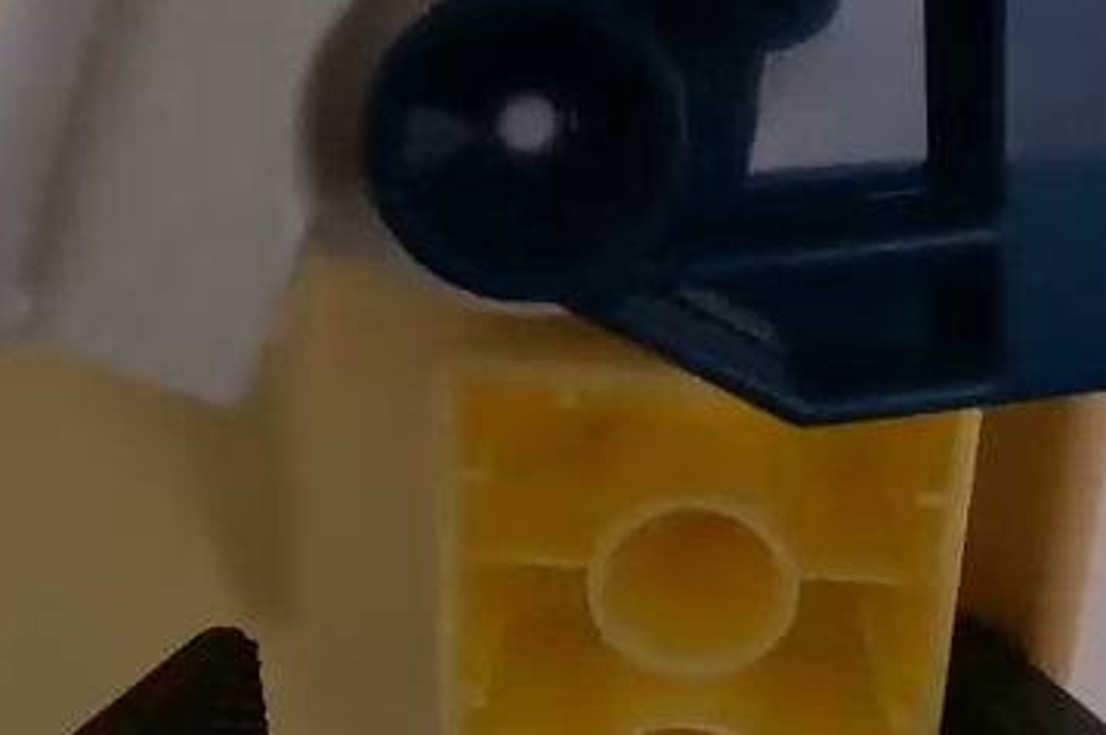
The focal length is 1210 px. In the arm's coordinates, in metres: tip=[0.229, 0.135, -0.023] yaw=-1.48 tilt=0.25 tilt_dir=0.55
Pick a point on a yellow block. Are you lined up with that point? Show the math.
Yellow block: at (696, 687)
Where the gripper would land: (588, 690)
Gap right in the image ≈ 0.009 m
Gap up in the image ≈ 0.009 m
Image right, in the arm's axes = (cos(yaw), sin(yaw)) = (cos(-1.48), sin(-1.48)) = (0.091, -0.996)
Image up, in the arm's axes = (-sin(yaw), cos(yaw)) = (0.996, 0.091)
Move = gap right × image right + gap up × image up = 0.009 × (0.091, -0.996) + 0.009 × (0.996, 0.091) = (0.010, -0.008) m
Target = tip + move = (0.229, 0.135) + (0.010, -0.008) = (0.239, 0.127) m
Distance to move = √(0.010² + (-0.008)²) = 0.013 m
Lined up (within 0.02 m)? 0.013 < 0.02, so yes
